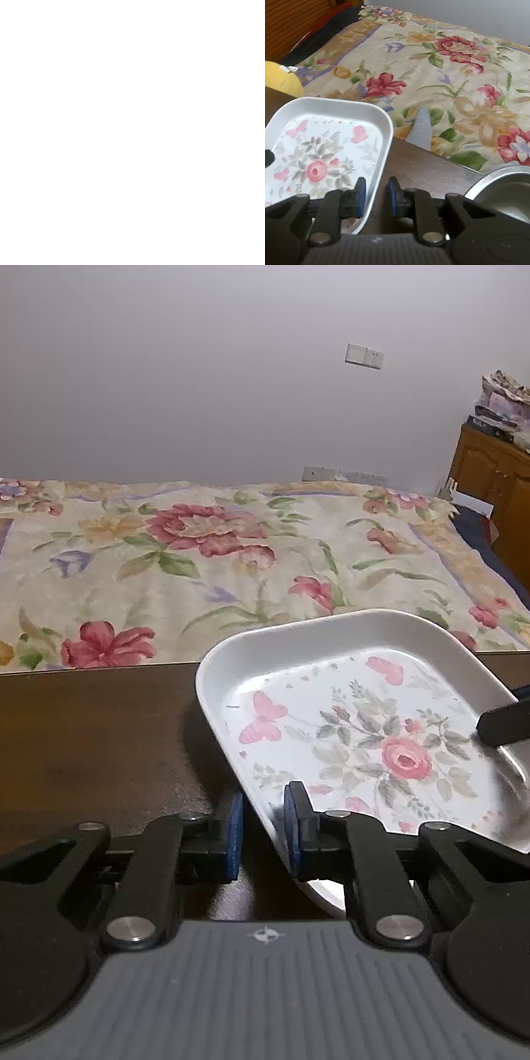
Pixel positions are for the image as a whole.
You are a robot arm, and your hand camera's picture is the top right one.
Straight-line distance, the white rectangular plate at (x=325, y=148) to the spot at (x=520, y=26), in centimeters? approx 188.4 centimeters
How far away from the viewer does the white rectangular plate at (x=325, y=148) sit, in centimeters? Estimated at 17.5 centimeters.
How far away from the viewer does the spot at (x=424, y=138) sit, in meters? Somewhere near 0.462 meters.
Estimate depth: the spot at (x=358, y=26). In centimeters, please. It's roughly 87.5 centimeters from the lens.
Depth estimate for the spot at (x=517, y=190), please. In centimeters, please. It's 13.0 centimeters away.
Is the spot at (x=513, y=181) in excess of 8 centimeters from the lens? yes
